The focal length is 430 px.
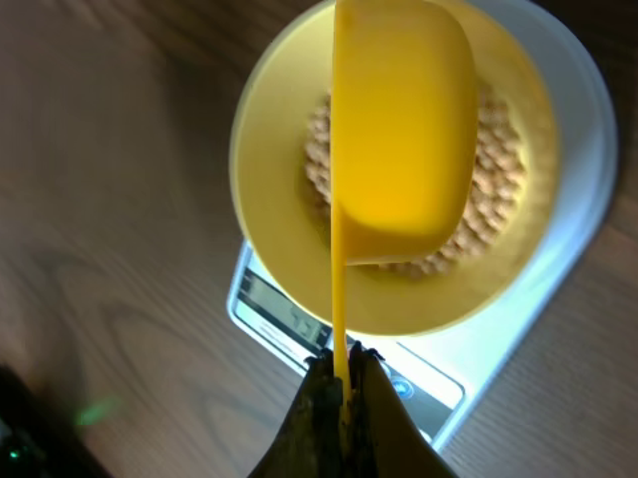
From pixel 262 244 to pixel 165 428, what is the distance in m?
0.25

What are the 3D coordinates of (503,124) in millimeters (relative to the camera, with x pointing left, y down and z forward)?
(-69, -43, 159)

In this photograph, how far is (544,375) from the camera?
0.21 m

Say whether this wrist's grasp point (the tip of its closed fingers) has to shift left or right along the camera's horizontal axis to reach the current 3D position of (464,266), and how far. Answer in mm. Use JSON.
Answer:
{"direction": "right", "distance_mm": 56}

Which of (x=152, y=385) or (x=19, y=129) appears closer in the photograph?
(x=152, y=385)

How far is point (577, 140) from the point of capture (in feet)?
0.50

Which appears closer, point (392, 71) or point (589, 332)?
point (392, 71)

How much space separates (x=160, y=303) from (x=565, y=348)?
275mm

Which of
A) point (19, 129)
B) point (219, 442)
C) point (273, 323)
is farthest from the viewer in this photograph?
point (19, 129)

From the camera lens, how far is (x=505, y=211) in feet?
0.54

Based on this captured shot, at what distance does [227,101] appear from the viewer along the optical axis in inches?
10.91

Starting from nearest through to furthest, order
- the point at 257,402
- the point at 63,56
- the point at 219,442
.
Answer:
the point at 257,402 < the point at 219,442 < the point at 63,56

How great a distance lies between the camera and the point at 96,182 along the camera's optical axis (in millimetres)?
353

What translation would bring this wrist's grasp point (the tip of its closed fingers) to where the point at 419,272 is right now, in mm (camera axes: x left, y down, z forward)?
(-40, -20, 90)

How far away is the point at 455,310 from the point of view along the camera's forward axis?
0.483ft

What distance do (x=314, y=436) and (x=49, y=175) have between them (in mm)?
407

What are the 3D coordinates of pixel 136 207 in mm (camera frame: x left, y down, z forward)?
(140, -24, 334)

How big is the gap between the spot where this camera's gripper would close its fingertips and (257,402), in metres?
0.23

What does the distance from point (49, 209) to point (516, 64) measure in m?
0.40

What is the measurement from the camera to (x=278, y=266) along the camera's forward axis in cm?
17.7

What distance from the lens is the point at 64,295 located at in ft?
1.31

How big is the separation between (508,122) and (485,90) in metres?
0.01

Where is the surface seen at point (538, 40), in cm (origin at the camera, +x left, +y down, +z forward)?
(-8.1, -7.3, 15.5)

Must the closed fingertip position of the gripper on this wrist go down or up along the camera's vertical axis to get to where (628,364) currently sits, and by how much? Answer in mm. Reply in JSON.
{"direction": "down", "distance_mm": 22}

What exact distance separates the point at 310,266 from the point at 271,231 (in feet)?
0.07

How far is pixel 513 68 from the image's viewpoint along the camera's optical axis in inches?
5.01

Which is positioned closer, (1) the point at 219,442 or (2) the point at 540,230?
(2) the point at 540,230
